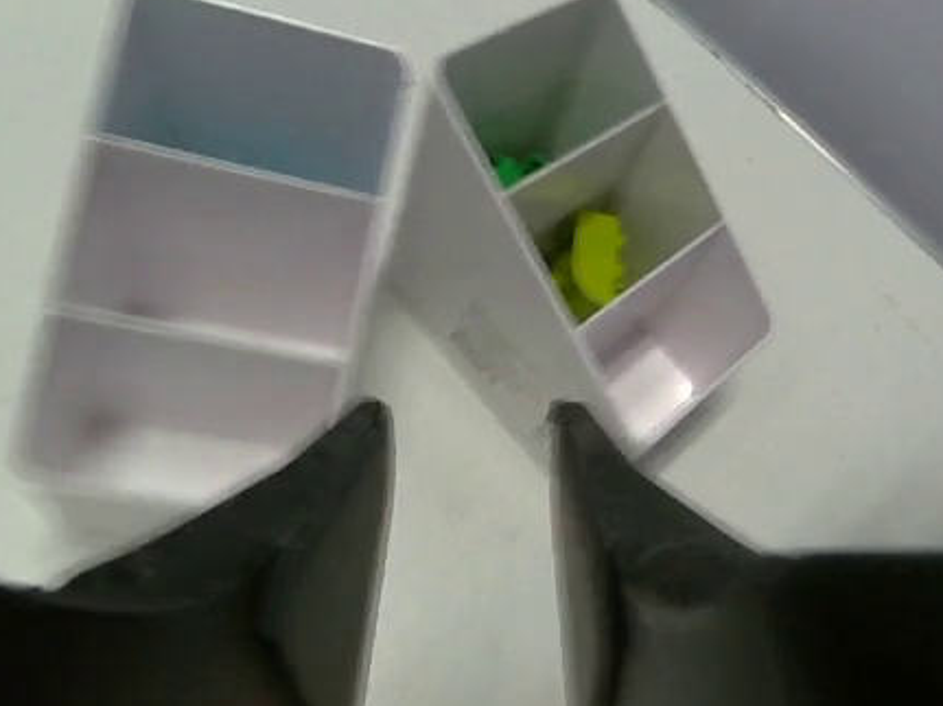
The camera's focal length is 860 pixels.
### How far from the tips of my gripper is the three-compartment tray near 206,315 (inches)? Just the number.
9.5

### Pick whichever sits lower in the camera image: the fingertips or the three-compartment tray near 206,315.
the fingertips

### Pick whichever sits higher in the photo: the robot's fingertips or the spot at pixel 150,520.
the robot's fingertips

